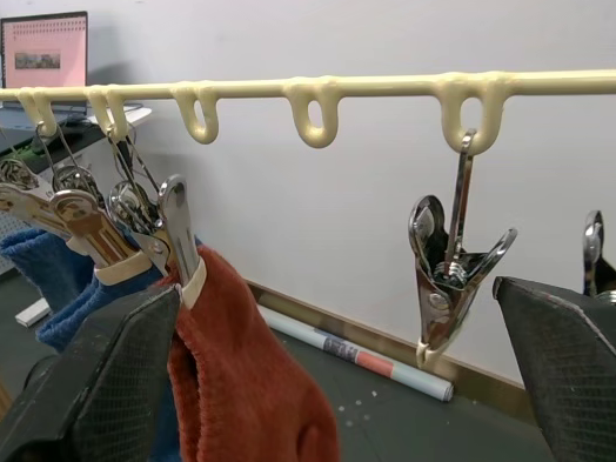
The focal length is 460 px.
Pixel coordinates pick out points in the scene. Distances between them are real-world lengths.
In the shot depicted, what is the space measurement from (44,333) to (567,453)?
0.649 feet

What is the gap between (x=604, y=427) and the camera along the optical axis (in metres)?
0.070

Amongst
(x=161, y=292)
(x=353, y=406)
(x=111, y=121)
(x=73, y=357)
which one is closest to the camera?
(x=73, y=357)

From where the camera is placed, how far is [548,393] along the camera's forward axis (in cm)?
8.5

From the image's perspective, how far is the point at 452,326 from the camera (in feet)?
0.550

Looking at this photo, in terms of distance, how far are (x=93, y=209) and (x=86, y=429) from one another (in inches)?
5.08

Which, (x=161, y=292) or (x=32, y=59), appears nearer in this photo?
(x=161, y=292)

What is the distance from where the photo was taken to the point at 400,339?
3.763 ft

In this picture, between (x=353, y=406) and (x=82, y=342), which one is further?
(x=353, y=406)

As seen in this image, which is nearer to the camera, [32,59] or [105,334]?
[105,334]

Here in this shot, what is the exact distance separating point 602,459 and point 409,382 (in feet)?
3.702

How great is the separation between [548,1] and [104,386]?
82.4cm

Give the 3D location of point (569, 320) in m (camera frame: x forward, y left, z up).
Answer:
(0.079, -0.045, -0.015)

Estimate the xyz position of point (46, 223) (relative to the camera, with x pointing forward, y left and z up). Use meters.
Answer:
(0.184, 0.107, 0.003)

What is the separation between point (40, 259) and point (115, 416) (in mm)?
141

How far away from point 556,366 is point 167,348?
0.078m

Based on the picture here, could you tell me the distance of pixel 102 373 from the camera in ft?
0.218

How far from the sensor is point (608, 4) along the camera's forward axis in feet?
2.172

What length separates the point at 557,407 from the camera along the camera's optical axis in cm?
8.1

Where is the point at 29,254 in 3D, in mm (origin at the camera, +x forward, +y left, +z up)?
(182, 113, -9)

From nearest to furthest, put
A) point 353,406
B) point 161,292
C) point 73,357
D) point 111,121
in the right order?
1. point 73,357
2. point 161,292
3. point 111,121
4. point 353,406

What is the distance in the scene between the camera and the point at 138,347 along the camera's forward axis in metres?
0.080

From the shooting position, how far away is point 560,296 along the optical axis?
0.086 metres
